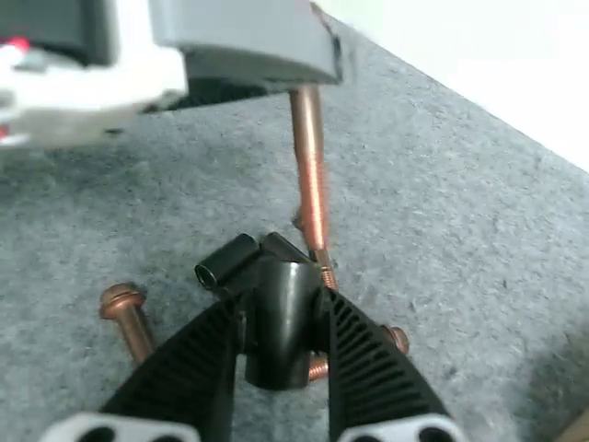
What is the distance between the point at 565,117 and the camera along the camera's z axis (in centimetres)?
39.7

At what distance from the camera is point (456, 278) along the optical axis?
10.47 inches

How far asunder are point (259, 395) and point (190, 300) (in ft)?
0.195

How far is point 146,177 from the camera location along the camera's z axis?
10.40 inches

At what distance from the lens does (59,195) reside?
0.784 ft

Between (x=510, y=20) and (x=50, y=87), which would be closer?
(x=50, y=87)

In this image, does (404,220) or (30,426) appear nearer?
(30,426)

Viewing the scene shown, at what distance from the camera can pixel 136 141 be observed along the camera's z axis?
0.284 metres

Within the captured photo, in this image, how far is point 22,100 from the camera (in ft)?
0.210

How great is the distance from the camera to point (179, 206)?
0.254m

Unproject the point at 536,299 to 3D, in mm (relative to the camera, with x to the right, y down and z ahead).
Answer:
(150, 51, 271)

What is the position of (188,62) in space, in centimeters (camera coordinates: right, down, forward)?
(-2.5, -3.3, 8.7)

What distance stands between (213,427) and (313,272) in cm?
5.7

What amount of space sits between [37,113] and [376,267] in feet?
0.700

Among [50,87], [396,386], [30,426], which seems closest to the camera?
[50,87]

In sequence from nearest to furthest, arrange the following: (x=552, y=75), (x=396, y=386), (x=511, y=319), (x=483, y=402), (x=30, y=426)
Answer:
(x=396, y=386) < (x=30, y=426) < (x=483, y=402) < (x=511, y=319) < (x=552, y=75)

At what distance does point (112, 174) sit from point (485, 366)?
24.5 centimetres

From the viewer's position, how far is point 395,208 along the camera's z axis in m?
0.299

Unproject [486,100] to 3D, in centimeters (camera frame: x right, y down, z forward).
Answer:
(19.1, -12.7, 43.9)

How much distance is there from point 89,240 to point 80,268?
18 millimetres

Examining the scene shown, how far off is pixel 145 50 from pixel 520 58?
16.68 inches

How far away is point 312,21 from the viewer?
0.104m

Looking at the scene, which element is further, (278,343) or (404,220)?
(404,220)
